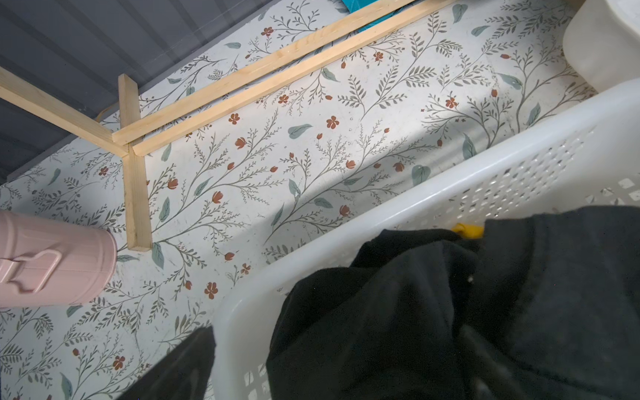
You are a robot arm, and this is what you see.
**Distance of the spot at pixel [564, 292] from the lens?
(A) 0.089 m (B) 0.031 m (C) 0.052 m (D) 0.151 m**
A

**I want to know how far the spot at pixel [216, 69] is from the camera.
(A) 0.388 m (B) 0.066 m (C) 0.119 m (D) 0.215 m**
A

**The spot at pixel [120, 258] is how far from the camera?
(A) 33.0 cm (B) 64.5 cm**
A

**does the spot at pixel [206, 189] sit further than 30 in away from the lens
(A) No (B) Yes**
A

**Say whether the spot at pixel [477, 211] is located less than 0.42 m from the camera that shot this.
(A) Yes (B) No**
A

